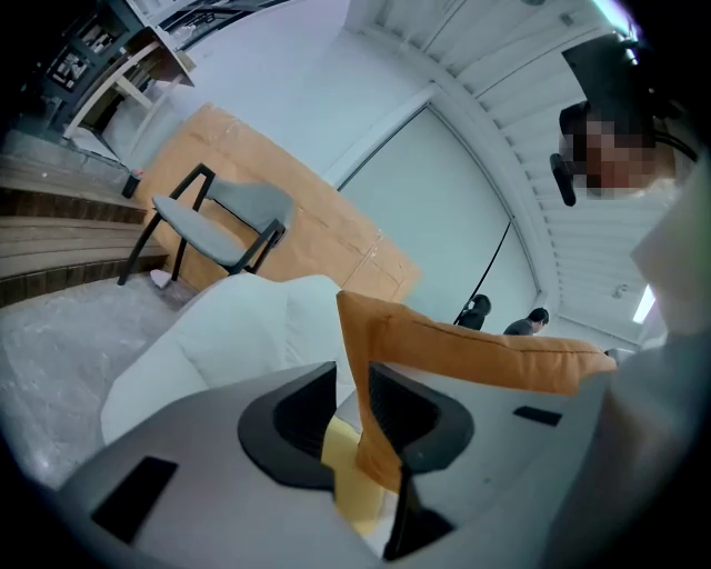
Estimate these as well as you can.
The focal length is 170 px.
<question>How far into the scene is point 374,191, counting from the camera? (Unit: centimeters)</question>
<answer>123.1 centimeters</answer>
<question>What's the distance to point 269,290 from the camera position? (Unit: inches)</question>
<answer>12.0 inches</answer>
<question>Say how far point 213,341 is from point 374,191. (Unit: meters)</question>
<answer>1.368 meters</answer>
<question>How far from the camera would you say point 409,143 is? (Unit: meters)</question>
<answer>1.223 meters</answer>
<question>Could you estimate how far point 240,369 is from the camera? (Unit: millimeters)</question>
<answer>202 millimeters</answer>
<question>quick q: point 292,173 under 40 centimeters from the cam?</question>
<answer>No</answer>
